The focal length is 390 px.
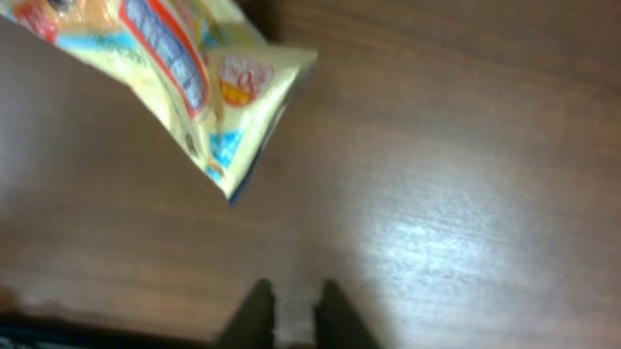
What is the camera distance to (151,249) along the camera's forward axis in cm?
35.6

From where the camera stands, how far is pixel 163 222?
0.347m

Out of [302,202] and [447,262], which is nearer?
[302,202]

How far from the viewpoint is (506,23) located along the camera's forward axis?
0.984 feet

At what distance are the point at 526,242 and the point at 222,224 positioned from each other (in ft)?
0.927

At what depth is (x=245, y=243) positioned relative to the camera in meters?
0.360

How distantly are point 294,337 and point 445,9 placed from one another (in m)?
0.333

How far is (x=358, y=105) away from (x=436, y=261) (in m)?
0.172

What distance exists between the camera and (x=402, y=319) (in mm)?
404

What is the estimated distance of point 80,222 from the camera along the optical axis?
341 millimetres

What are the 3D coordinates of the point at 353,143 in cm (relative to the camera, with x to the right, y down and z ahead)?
(3.6, -2.7, 32.9)

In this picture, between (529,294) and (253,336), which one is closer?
(253,336)

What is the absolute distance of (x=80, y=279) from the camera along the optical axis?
0.363 m

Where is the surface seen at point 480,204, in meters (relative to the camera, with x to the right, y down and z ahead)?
(0.152, 0.027, 0.359)

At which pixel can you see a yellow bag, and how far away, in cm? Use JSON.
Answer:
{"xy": [152, 48], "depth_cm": 23.7}

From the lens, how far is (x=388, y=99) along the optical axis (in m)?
0.317

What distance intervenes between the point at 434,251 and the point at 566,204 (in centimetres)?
12.5

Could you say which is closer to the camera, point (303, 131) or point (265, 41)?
point (265, 41)
